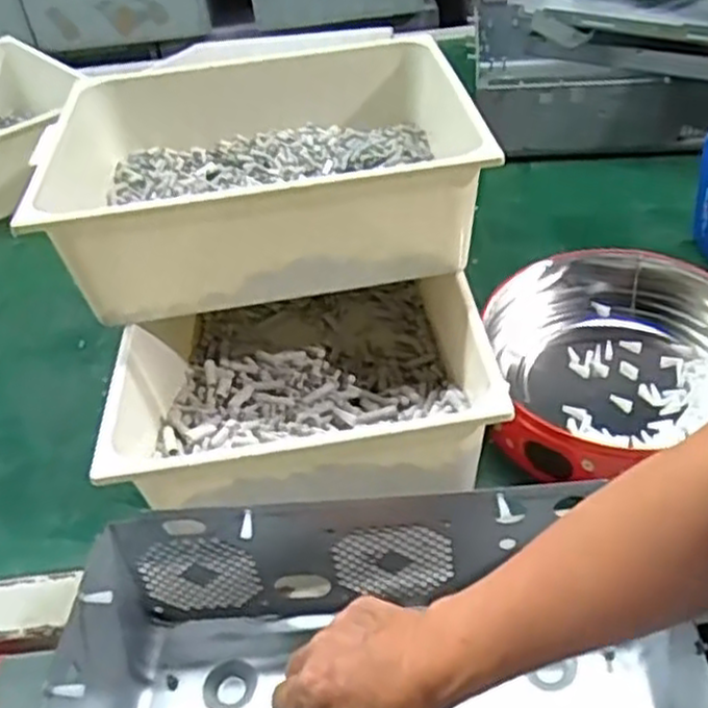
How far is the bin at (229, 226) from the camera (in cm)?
70.0
